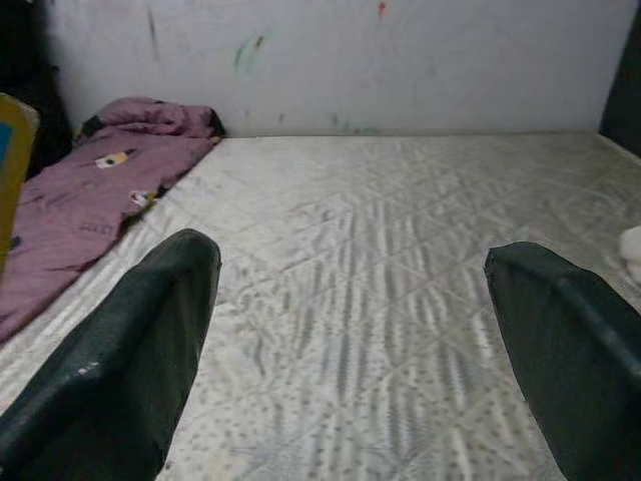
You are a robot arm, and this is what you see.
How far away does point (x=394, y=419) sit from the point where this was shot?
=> 492 millimeters
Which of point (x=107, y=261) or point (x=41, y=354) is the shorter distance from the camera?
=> Point (x=41, y=354)
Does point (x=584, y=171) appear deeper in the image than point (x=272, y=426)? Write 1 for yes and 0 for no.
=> 1
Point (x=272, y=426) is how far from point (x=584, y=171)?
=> 1028 millimeters
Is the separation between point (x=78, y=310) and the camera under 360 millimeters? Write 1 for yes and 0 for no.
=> 0
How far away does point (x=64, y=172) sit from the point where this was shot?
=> 1168 millimeters
